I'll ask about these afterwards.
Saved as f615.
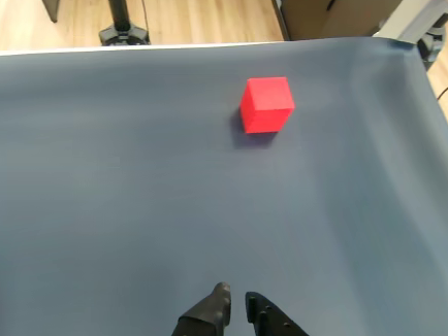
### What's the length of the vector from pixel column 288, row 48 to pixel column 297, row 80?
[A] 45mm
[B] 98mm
[A]

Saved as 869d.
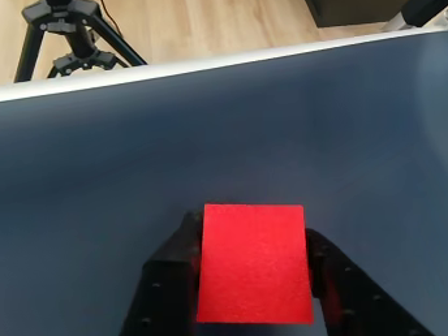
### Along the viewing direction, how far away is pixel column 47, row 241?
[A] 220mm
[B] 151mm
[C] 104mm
[B]

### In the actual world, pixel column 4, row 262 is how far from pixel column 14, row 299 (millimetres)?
16mm.

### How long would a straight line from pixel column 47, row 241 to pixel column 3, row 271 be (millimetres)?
19mm.

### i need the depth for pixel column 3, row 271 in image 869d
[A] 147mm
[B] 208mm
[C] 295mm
[A]

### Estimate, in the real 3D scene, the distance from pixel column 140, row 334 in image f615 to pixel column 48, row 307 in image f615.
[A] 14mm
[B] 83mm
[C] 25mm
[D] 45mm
[B]

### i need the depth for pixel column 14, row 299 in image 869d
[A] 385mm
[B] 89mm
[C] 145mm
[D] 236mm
[C]

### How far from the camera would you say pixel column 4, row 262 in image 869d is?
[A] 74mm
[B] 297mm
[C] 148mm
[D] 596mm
[C]

